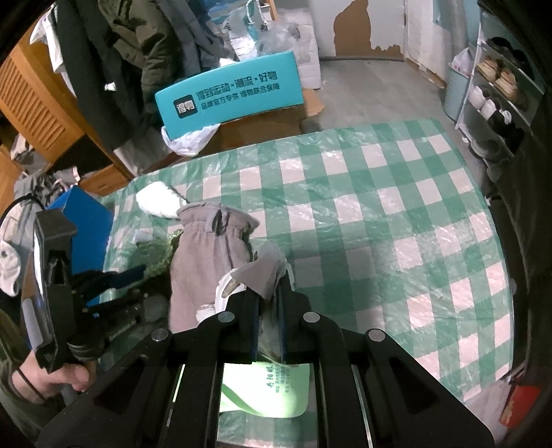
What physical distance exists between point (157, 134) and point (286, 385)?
94.7cm

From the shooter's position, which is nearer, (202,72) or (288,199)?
(288,199)

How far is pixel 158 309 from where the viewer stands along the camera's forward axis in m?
0.197

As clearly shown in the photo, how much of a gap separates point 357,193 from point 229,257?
17.5cm

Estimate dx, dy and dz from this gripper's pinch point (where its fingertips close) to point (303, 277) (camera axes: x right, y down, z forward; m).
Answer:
(0.040, 0.026, 0.102)

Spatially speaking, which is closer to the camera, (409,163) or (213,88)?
(409,163)

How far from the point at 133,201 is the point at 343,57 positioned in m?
1.628

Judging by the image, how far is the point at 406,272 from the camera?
0.648ft

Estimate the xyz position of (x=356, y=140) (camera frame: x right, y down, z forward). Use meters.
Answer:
(0.129, -0.120, 0.272)

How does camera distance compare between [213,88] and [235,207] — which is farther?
[213,88]

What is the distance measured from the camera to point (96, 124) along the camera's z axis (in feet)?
1.494

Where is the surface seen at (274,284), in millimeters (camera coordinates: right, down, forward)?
(4, 33, 111)

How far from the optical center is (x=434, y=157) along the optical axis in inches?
9.00

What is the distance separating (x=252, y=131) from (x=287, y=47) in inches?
9.70

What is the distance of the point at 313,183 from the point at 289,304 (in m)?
0.210

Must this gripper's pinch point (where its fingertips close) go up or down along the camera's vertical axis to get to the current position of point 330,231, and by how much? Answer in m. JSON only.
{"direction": "up", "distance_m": 0.026}

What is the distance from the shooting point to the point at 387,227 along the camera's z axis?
8.91 inches

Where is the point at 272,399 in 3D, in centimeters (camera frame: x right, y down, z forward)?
(0.5, 17.4, 15.6)

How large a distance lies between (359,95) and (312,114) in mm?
640

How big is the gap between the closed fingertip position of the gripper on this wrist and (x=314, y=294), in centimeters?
11.2

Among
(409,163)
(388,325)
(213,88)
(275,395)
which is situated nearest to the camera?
(275,395)

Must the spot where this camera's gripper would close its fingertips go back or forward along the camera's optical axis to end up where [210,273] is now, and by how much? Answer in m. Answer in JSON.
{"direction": "forward", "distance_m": 0.083}

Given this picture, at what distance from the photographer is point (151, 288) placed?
0.201m

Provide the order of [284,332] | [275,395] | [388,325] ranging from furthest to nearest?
1. [388,325]
2. [275,395]
3. [284,332]

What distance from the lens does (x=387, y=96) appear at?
0.864 meters

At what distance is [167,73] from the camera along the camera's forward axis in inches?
14.90

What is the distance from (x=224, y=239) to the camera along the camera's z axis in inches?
8.84
